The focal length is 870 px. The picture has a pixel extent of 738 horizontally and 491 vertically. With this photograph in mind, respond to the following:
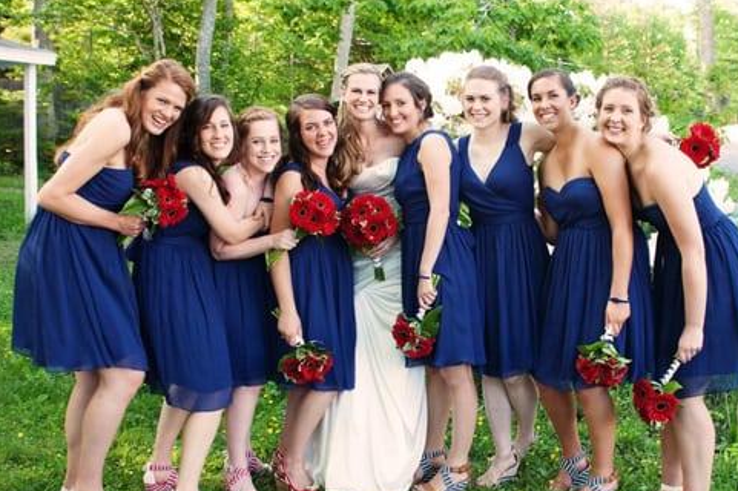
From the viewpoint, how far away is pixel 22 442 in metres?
5.27

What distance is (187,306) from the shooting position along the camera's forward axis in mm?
4019

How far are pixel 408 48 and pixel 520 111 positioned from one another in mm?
3359

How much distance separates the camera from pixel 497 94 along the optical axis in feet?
14.3

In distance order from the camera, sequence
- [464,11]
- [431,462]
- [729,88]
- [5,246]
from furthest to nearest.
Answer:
[729,88] > [5,246] > [464,11] > [431,462]

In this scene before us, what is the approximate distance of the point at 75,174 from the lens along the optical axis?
3.74 metres

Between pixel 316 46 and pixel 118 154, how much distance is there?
15.7m

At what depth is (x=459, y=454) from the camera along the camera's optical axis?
4.52m

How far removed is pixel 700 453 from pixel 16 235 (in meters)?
12.0

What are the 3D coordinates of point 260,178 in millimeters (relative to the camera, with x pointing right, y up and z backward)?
(-545, 334, -4394)

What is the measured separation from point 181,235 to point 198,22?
15.8 metres

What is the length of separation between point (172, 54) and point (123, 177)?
53.1 ft

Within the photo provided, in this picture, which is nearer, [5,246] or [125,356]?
[125,356]

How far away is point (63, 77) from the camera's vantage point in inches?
809

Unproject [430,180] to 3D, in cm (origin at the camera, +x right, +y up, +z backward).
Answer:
(30, 32, -430)

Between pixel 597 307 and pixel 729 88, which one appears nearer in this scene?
pixel 597 307

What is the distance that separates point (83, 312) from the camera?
3.82m

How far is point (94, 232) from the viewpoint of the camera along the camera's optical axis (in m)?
3.87

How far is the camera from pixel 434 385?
467cm

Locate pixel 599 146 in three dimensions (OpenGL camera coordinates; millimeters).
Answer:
(1066, 458, -3996)

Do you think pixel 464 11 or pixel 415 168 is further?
pixel 464 11

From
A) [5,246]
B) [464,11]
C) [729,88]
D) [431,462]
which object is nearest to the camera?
[431,462]

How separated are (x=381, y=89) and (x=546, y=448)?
2.33m
